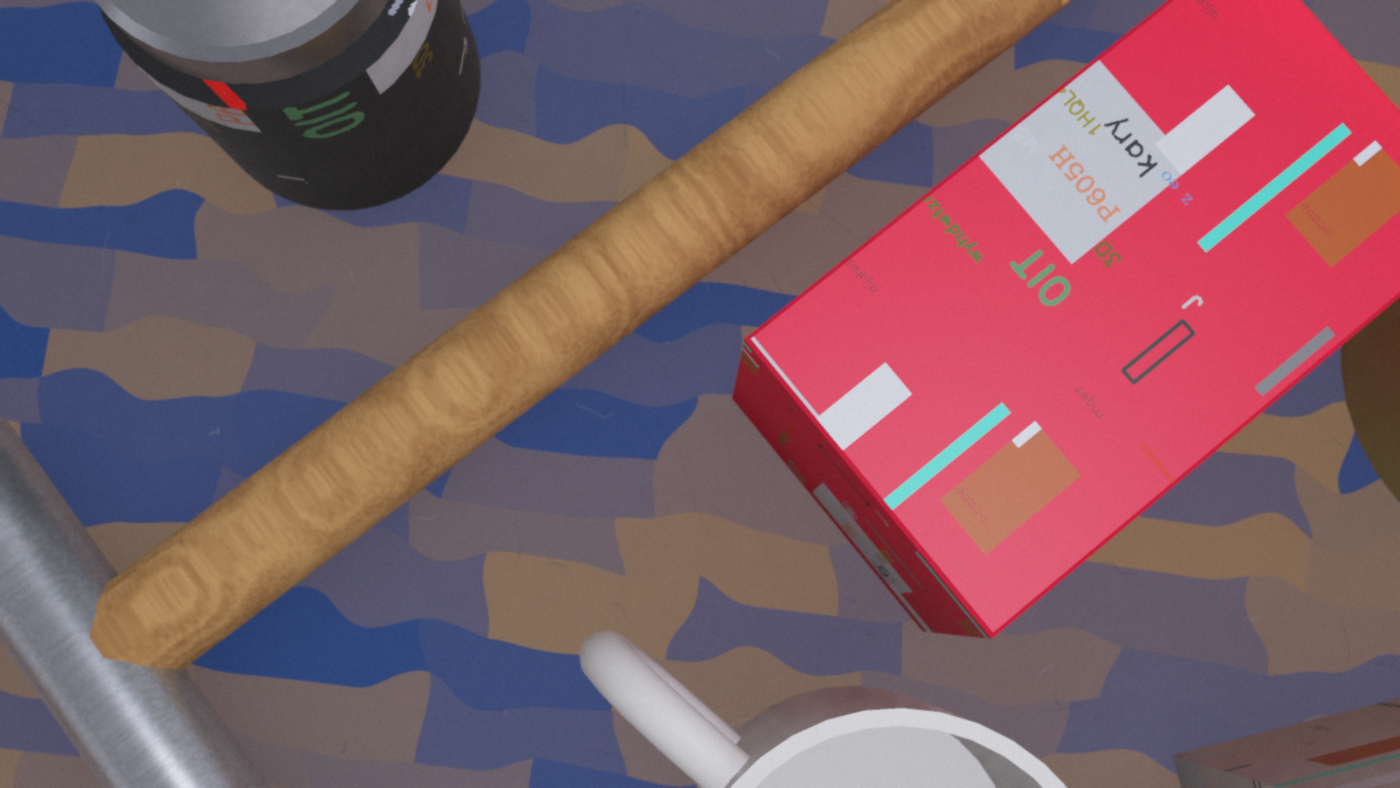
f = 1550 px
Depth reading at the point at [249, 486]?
329 mm
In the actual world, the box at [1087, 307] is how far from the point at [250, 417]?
189 mm
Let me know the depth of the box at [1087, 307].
275 mm
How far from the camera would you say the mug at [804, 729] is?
269 mm
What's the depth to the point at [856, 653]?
346 mm
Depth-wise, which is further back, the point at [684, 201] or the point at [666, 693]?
the point at [684, 201]
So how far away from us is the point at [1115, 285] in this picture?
275 mm
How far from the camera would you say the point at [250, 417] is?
353 mm
